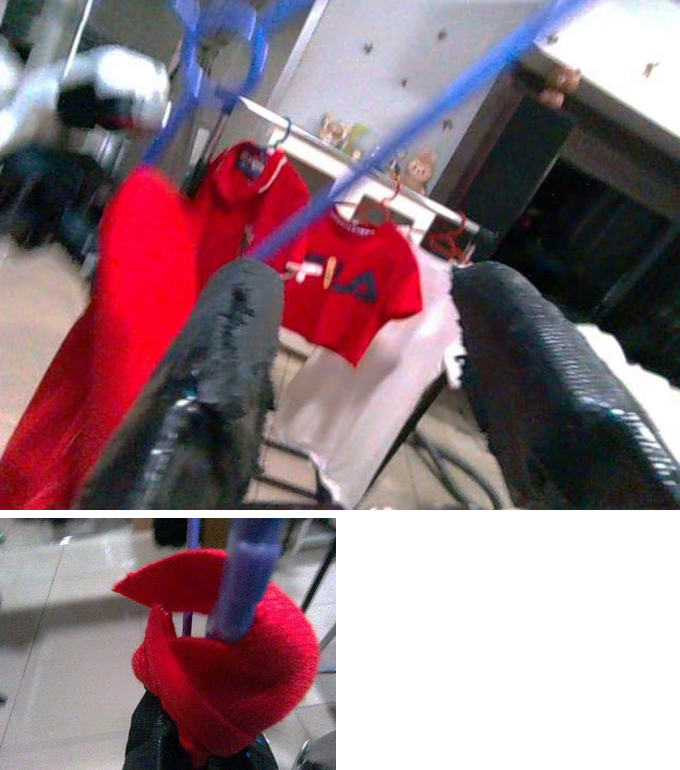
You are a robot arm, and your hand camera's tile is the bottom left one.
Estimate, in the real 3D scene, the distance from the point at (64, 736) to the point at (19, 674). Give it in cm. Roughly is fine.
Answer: 34 centimetres
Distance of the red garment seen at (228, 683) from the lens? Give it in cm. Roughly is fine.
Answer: 5 centimetres
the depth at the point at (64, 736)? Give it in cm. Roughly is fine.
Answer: 82 centimetres
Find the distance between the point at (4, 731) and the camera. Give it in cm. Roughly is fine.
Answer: 82 centimetres
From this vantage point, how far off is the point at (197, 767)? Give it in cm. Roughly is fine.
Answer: 6 centimetres
